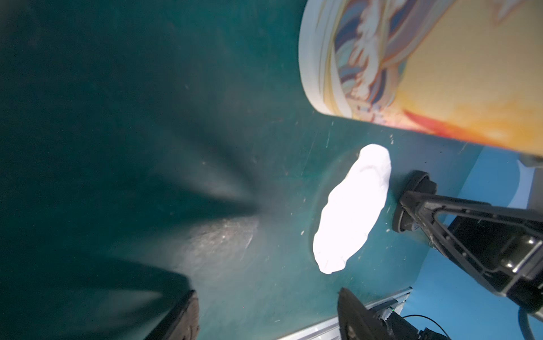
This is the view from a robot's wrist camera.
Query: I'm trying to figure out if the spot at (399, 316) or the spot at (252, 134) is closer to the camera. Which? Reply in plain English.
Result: Closer: the spot at (252, 134)
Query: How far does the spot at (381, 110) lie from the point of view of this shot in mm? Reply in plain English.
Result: Around 72 mm.
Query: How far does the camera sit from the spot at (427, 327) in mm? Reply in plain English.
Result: It's roughly 523 mm from the lens.
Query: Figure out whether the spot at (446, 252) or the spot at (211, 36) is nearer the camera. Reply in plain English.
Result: The spot at (211, 36) is closer to the camera.
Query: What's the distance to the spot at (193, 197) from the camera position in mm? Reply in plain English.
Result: Estimated at 83 mm.
